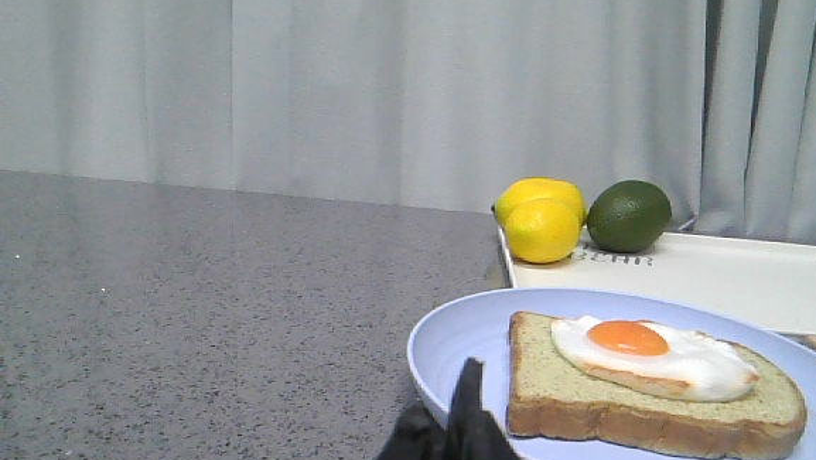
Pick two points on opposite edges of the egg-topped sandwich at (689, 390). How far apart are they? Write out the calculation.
Real size ≈ 13.9 cm
Opposite edges: (511, 369), (805, 405)
Apparent size = sqrt((805 - 511)^2 + (405 - 369)^2) = 296 px
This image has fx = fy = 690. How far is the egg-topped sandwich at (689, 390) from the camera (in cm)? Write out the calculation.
Distance = focal length * real size / apparent size = 690 * 13.9 / 296 = 32.4 cm
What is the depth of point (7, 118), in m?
0.75
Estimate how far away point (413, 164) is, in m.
0.77
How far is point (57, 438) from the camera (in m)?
0.29
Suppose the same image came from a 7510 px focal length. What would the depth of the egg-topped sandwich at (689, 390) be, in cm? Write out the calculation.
Distance = focal length * real size / apparent size = 7510 * 13.9 / 296 = 352.7 cm
